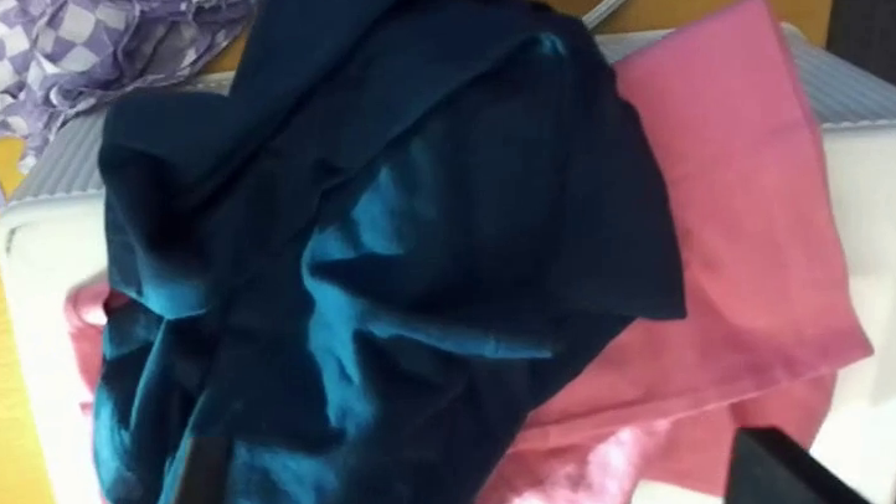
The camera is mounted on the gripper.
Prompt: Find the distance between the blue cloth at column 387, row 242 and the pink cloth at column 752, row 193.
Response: 12.4 cm or so.

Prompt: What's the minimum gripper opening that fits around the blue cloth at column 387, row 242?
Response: roughly 15.9 cm

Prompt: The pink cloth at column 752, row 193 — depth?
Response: About 29.9 cm.

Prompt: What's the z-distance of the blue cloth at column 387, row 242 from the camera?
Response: 28.0 cm or so.

